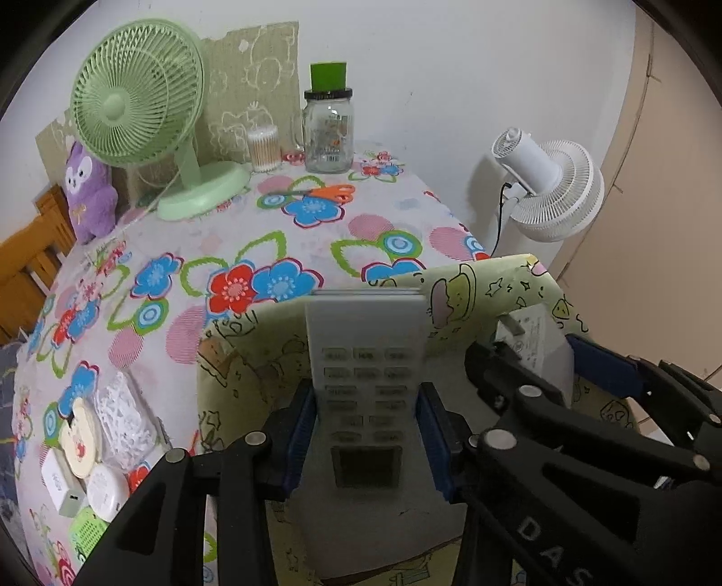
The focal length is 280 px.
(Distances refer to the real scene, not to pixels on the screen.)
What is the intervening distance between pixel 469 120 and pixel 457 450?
0.706m

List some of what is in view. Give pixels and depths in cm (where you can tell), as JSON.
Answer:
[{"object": "white floor fan", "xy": [549, 189], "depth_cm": 48.0}, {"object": "green desk fan", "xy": [135, 98]}, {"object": "purple plush", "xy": [87, 189]}, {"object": "cotton-swab tub", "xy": [262, 148], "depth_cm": 38.8}, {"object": "open yellow-green cartoon-print box", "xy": [488, 280], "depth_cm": 15.1}, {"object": "glass jar", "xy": [329, 130]}]

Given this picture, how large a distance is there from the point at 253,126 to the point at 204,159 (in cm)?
11.9

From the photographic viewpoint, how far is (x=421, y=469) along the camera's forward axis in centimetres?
15.9

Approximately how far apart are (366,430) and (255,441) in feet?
0.158

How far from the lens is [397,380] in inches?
3.92

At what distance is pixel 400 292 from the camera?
0.095 m

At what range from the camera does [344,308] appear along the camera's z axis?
91mm

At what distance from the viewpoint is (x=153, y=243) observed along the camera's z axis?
12.07 inches

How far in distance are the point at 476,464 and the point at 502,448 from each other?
0.047 feet

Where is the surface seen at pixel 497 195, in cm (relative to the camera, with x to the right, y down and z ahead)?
(40.7, -36.5, 72.3)

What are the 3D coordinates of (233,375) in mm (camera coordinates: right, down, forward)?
(-61, 28, 117)

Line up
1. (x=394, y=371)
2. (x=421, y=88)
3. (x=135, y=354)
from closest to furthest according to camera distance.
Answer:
1. (x=394, y=371)
2. (x=135, y=354)
3. (x=421, y=88)

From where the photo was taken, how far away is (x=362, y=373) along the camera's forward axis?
0.327 feet

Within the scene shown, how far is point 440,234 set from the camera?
0.319 m

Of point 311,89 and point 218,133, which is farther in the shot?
point 218,133

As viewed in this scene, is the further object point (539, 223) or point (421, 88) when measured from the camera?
point (539, 223)

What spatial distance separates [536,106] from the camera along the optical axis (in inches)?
18.76
